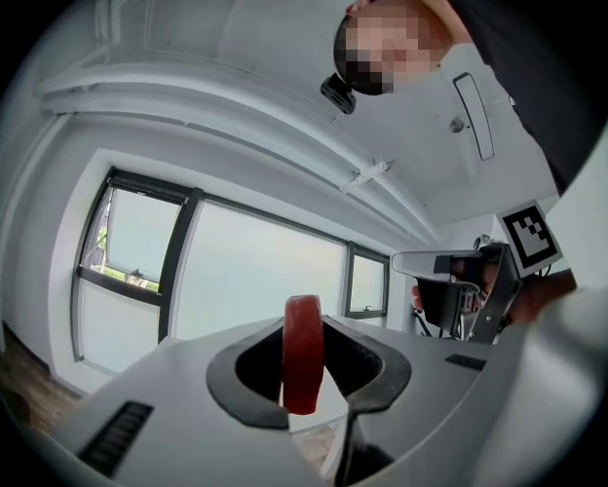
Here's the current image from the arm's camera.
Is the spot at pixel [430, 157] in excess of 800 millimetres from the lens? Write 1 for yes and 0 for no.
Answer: 1
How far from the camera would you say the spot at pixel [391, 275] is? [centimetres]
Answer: The spot at pixel [391, 275] sits about 197.4 centimetres away.
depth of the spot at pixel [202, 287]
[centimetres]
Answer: The depth is 95.9 centimetres.
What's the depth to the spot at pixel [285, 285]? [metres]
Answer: Estimated at 1.295 metres.
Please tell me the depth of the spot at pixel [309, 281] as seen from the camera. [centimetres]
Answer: 142.7 centimetres.
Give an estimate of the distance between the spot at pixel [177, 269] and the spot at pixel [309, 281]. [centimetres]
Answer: My estimate is 112.3 centimetres.
